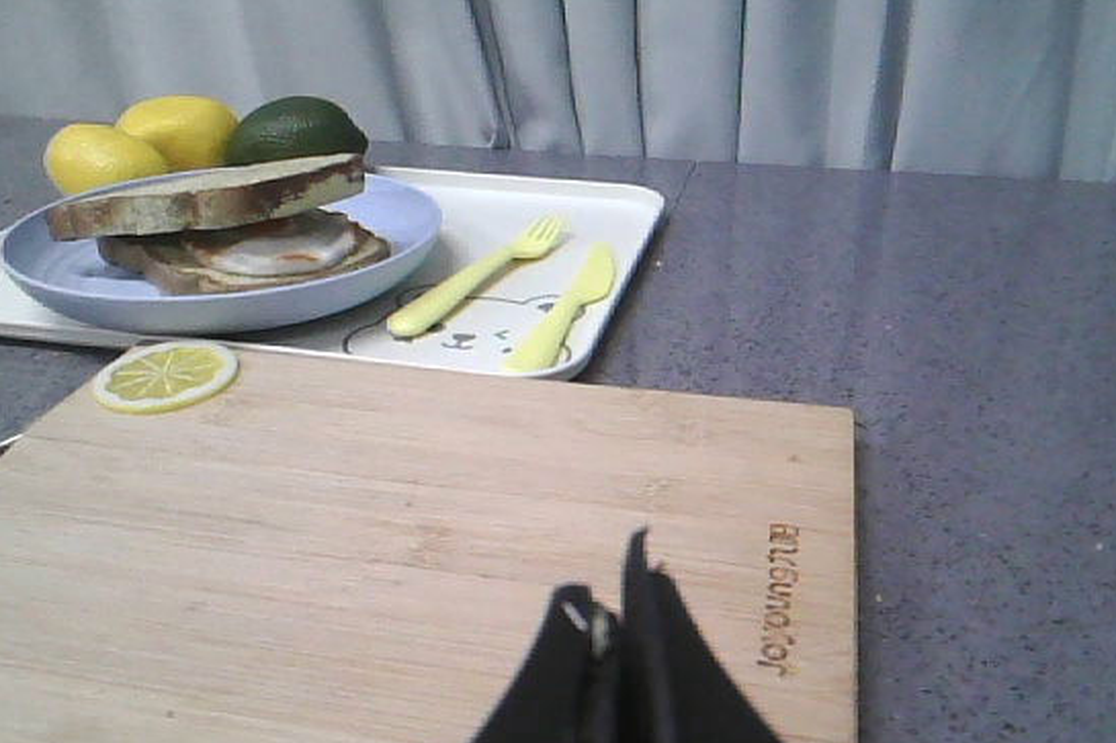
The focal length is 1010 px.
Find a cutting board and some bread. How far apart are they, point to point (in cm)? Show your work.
Cutting board: pixel (242, 610), depth ≈ 32.1 cm
Bread: pixel (232, 195), depth ≈ 48.2 cm
Gap across the image ≈ 17.2 cm
Depth gap = 48.2 − 32.1 = 16.1 cm
Total distance = √(gap across the image² + depth gap²) = √(17.2² + 16.1²) = 23.6 cm
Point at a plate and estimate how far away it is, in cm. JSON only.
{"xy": [56, 267], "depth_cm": 53.6}
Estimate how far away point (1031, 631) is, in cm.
33.1
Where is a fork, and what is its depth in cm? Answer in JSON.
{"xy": [410, 322], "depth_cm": 51.0}
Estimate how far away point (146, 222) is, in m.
0.50
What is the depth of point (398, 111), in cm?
80.8
